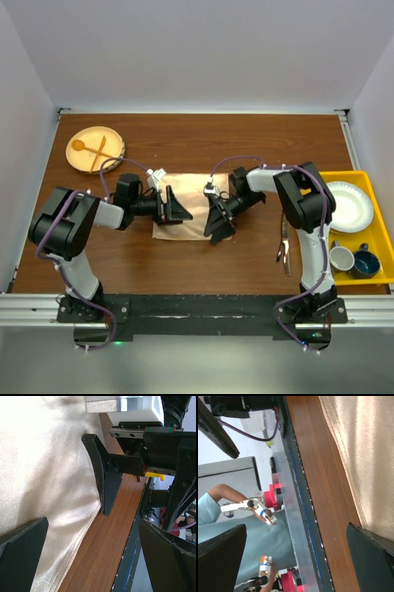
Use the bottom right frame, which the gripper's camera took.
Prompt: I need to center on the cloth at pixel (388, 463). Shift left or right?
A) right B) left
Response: A

